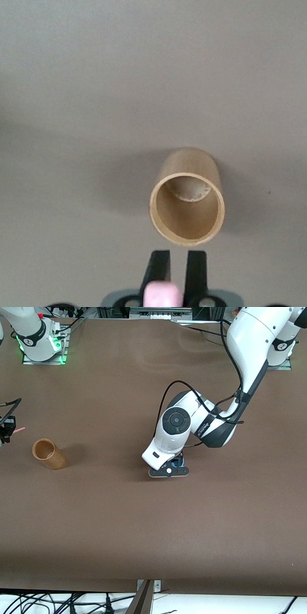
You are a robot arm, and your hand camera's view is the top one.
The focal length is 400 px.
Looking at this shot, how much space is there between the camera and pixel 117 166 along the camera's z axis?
0.540m

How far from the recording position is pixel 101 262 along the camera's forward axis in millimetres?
576

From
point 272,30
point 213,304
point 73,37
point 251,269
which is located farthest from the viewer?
point 251,269

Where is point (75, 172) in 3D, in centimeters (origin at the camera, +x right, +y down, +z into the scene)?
(-10.2, 2.4, 54.9)

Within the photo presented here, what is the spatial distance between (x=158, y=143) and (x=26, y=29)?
0.220 m

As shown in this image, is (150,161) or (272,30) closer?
(272,30)

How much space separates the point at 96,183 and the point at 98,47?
0.179 meters

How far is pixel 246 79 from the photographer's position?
0.493 meters

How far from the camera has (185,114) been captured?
513 mm

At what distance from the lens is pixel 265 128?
50.4 centimetres

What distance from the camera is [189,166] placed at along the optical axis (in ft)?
1.397

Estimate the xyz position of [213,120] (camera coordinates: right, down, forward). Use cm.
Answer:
(7.8, -4.4, 51.0)

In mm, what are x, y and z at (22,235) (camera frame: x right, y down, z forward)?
(-177, 111, 579)

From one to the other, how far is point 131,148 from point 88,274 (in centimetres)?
19.5

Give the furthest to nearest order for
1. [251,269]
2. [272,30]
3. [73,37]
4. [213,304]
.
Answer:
[251,269]
[73,37]
[272,30]
[213,304]

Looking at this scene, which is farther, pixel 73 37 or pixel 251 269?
pixel 251 269

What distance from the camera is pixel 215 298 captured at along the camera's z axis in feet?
0.401

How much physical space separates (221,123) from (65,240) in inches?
10.62

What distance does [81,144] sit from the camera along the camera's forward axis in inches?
21.23

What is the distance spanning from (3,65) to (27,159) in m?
0.127

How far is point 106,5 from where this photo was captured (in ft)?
1.617

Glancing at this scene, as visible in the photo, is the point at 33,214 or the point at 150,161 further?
the point at 33,214

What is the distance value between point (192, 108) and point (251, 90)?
0.262 feet
